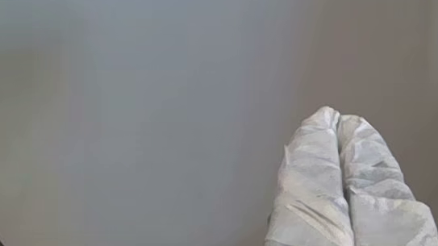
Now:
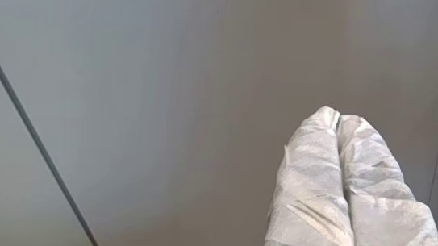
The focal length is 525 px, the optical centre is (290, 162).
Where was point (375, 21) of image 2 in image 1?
[399, 80]
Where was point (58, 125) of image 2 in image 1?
[26, 234]
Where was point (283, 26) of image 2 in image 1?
[293, 97]
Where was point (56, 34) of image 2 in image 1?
[16, 137]
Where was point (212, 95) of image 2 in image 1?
[211, 179]
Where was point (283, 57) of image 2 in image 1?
[294, 130]
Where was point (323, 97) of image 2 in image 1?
hidden
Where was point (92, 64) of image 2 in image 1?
[63, 165]
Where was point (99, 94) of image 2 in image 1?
[75, 195]
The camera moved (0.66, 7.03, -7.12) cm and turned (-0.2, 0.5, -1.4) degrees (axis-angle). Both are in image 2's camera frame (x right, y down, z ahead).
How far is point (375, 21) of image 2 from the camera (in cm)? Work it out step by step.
In image 1: (399, 80)
Lens distortion: small
Corrected for the turn = (399, 80) rotated by (0.2, -0.5, 1.4) degrees = (396, 81)
Shift in y = 81 − 21 = 60 px
Pixels from centre = 81 − 162 = -81 px
Depth = (focal length × move down − pixels from centre × move ahead) / shift = (525 × 7.03 − (-81) × (-7.12)) / 60 = (3690.75 − 576.72) / 60 = 3114.03 / 60 = 51.9 cm
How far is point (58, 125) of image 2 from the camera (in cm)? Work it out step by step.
In image 1: (26, 234)
Lens distortion: small
Corrected for the turn = (26, 234) rotated by (0.2, -0.5, 1.4) degrees = (19, 226)
Shift in y = 226 − 125 = 101 px
Pixels from centre = 226 − 162 = 64 px
Depth = (focal length × move down − pixels from centre × move ahead) / shift = (525 × 7.03 − 64 × (-7.12)) / 101 = (3690.75 − (-455.68)) / 101 = 4146.43 / 101 = 41.1 cm
